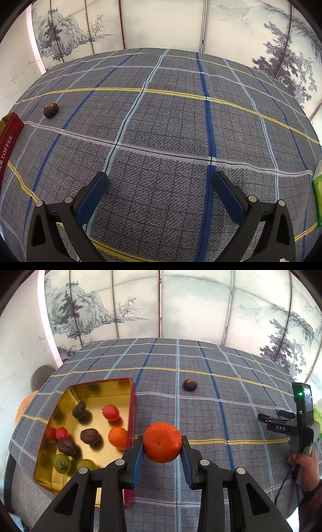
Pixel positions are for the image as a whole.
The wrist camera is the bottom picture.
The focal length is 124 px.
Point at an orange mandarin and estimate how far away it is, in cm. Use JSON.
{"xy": [162, 441], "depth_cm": 9.4}
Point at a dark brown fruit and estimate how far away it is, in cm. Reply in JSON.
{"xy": [189, 385], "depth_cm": 28.2}
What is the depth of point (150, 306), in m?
0.68
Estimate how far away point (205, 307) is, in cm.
61.1
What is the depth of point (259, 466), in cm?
16.1
